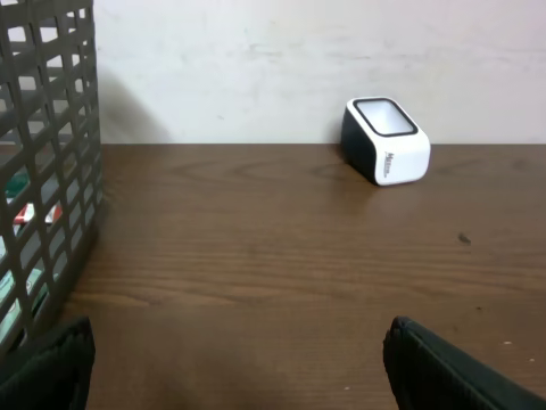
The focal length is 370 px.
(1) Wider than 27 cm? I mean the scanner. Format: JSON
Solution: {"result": false}
